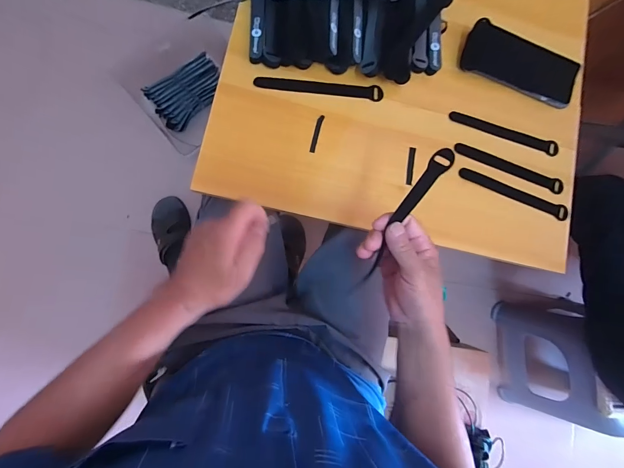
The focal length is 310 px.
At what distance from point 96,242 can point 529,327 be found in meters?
1.34

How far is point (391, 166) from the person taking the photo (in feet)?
1.61

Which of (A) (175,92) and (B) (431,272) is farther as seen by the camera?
(A) (175,92)

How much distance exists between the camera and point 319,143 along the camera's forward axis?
0.48 meters

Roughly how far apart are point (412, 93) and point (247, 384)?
482 millimetres

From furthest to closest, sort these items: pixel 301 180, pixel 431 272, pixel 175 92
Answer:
1. pixel 175 92
2. pixel 301 180
3. pixel 431 272

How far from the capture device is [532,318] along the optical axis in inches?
34.49

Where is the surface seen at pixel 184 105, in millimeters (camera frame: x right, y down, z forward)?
(-357, -359, 881)

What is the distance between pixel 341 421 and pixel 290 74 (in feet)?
1.53

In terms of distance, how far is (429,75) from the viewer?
0.51 m

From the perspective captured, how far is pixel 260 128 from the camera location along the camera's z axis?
46.4 centimetres

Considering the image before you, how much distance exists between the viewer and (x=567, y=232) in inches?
20.24

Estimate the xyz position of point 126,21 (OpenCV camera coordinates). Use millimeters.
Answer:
(-554, -635, 939)

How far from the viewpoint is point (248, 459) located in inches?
8.96

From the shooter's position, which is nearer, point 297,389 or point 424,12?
point 297,389

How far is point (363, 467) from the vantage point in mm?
256

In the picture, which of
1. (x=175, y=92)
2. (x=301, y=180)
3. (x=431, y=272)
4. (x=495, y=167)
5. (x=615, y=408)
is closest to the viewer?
(x=431, y=272)

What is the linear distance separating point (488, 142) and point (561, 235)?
19.3 cm

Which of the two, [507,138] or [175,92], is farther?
[175,92]

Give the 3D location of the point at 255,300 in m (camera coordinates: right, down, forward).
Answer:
(-0.089, 0.104, 0.496)

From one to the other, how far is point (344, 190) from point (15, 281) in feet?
3.24

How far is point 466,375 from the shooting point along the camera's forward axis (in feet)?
2.44

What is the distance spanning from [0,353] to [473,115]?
1.28m
